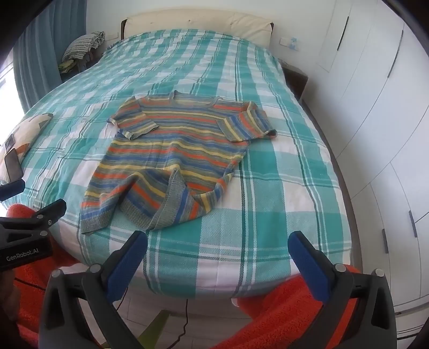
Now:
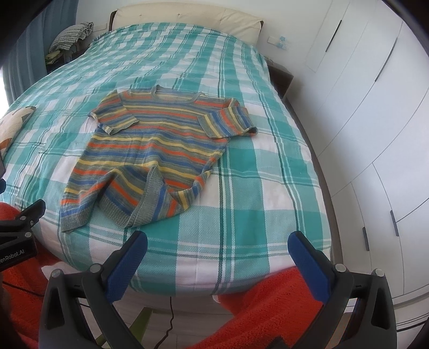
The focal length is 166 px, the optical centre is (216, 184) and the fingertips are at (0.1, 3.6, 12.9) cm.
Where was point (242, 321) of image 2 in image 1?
[261, 324]
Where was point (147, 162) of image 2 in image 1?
[169, 165]
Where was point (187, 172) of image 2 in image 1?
[209, 175]
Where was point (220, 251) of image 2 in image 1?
[242, 254]
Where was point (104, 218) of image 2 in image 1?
[125, 220]
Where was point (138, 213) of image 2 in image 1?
[160, 215]
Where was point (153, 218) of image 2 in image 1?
[175, 221]
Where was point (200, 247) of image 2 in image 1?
[222, 249]
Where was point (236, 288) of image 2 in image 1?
[257, 290]
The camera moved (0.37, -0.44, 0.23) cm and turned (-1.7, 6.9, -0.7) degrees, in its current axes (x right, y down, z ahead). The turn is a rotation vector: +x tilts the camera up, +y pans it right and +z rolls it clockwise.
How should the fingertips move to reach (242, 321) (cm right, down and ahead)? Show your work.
In image 1: (261, 324)
Lens distortion: too large to triangulate
Depth by eye ≈ 20.3 cm
Right of the camera ≈ 4.3 cm
Down from the camera ≈ 22.7 cm
From the fingertips = (right, down, depth) - fingertips = (4.3, 22.7, 20.3) - (0.1, 3.6, 12.9) = (4.2, 19.1, 7.4) cm
Between the fingers? no
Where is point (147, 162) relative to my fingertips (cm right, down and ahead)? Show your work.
In image 1: (169, 165)
Lens distortion: small
Corrected for the turn = (169, 165) rotated by (1.7, -6.9, 0.7) degrees = (147, 158)
Shift in y = 158 - 162 = -4 px, too small to triangulate
Depth by eye ≈ 32.8 cm
Right of the camera ≈ -14.7 cm
Down from the camera ≈ -4.7 cm
From the fingertips = (right, down, depth) - fingertips = (-14.7, -4.7, 32.8) - (0.1, 3.6, 12.9) = (-14.8, -8.3, 19.9) cm
Between the fingers? no
